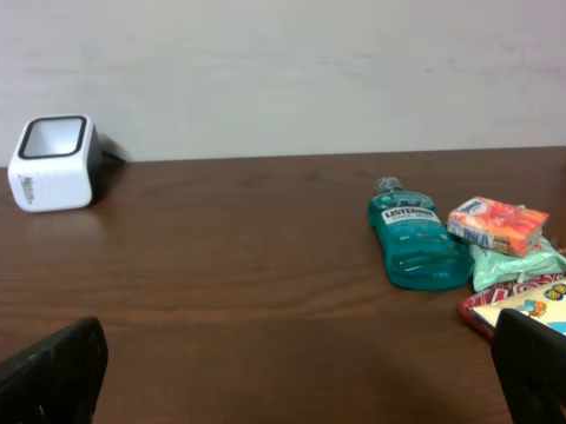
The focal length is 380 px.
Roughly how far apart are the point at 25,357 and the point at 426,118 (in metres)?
0.598

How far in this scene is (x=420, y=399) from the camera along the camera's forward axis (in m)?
0.253

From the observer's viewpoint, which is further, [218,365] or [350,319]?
[350,319]

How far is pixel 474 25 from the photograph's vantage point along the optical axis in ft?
1.697

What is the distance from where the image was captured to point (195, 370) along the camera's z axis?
279 millimetres

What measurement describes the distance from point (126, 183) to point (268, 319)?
324mm

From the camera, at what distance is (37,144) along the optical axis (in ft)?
1.541

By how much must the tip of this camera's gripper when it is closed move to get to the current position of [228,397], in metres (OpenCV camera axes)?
(-0.039, 0.092, 0.165)

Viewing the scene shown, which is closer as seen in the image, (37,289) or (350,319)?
(350,319)

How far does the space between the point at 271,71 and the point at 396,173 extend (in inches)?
8.93

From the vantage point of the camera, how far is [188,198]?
0.493 metres

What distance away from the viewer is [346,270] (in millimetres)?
367

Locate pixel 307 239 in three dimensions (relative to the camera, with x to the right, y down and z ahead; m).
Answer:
(0.026, 0.030, 0.410)

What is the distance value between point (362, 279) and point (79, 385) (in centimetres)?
29.7

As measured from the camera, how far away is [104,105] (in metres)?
0.547

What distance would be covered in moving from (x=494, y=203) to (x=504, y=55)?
1.042 feet

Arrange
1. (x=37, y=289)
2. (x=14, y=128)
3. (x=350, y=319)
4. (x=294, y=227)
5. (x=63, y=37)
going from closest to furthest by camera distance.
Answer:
1. (x=350, y=319)
2. (x=37, y=289)
3. (x=294, y=227)
4. (x=63, y=37)
5. (x=14, y=128)

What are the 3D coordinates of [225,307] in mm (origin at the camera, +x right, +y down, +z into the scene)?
(-49, 82, 330)

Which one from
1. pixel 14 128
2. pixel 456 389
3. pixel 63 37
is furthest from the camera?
pixel 14 128

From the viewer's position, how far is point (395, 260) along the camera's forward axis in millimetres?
333

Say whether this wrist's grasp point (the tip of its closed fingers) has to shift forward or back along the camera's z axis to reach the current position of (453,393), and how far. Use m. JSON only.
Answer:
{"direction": "forward", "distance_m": 0.160}

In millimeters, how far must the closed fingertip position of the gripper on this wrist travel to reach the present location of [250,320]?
230

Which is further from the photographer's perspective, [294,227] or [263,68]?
[263,68]

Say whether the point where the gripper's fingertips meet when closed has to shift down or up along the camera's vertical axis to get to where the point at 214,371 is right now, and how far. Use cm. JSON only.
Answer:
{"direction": "down", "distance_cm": 8.1}

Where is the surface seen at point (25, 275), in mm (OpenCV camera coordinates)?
(-251, 61, 376)

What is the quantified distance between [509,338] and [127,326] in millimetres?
299

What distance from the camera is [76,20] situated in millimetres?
494
